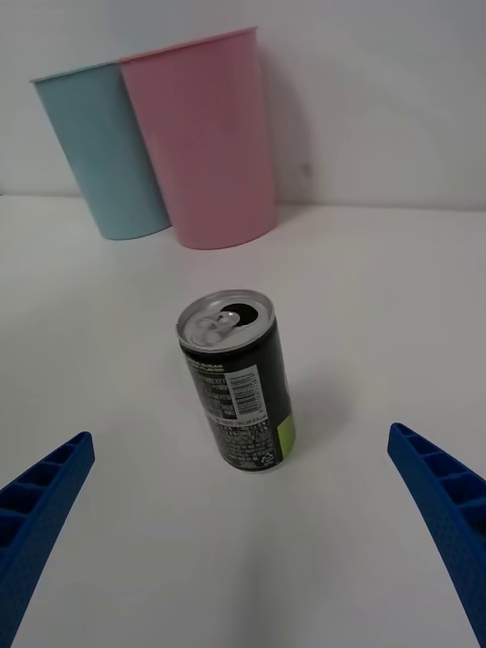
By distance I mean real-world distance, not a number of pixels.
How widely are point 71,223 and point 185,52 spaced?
43.0cm

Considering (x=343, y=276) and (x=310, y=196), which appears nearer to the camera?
(x=343, y=276)

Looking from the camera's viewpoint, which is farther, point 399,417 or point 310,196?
point 310,196

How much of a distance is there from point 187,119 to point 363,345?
0.994 feet

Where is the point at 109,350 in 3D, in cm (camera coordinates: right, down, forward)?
(-12.3, 2.3, 37.9)

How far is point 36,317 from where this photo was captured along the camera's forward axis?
46.1 centimetres

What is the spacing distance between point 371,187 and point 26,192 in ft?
2.72

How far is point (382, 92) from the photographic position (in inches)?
17.89

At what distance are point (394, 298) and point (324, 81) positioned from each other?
29.7cm

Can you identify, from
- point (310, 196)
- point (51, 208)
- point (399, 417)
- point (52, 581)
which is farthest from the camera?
point (51, 208)

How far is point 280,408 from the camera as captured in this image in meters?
0.22

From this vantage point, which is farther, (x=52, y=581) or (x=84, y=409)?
(x=84, y=409)

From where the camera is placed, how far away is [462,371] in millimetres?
280

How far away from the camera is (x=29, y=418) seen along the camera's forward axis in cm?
32.4

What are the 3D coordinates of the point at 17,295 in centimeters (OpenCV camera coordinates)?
(-29.1, -4.2, 52.1)

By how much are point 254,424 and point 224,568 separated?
0.07 m

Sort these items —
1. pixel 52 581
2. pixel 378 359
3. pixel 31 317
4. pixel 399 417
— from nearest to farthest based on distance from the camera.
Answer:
1. pixel 52 581
2. pixel 399 417
3. pixel 378 359
4. pixel 31 317

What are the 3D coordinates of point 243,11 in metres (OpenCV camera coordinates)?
(0.006, -0.382, 0.476)

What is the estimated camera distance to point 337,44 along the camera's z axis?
0.45 m

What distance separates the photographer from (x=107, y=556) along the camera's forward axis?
0.725 ft

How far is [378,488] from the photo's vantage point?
224mm

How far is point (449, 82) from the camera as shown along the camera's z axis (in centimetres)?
41.9

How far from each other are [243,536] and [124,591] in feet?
0.22
